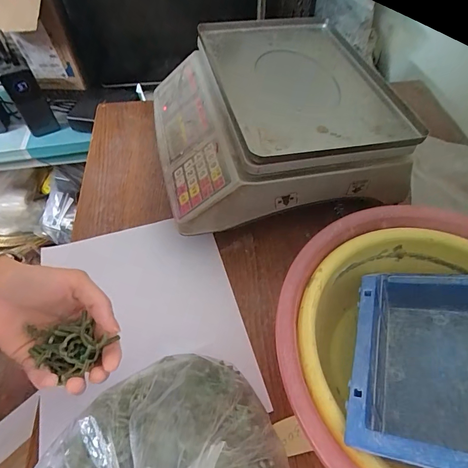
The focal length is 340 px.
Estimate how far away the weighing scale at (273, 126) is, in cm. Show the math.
Opposite edges: (155, 130), (427, 130)
Physical span: about 36.6 cm
Apparent span = 427 - 155 = 272 px
Distance from the camera = focal length * physical span / apparent span = 340 * 36.6 / 272 = 45.8 cm
